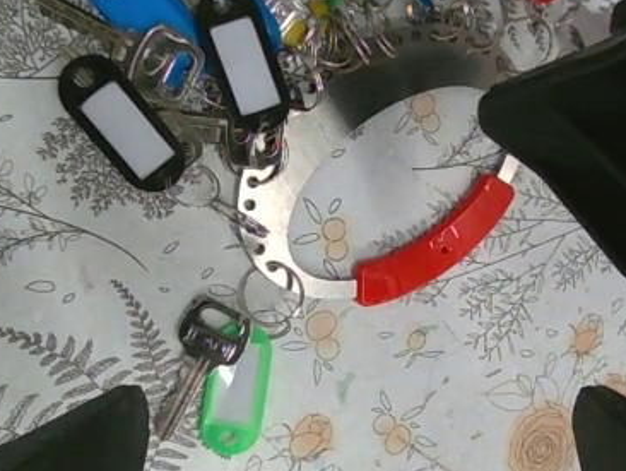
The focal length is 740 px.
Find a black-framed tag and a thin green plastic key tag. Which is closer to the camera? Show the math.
Black-framed tag: pixel (101, 100), depth ≈ 23.4 cm
Thin green plastic key tag: pixel (236, 382), depth ≈ 27.0 cm
Compare the depths: 23.4 < 27.0
Closer to the camera: black-framed tag
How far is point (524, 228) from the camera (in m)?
0.318
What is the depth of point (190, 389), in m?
0.262
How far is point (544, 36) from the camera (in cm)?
30.9
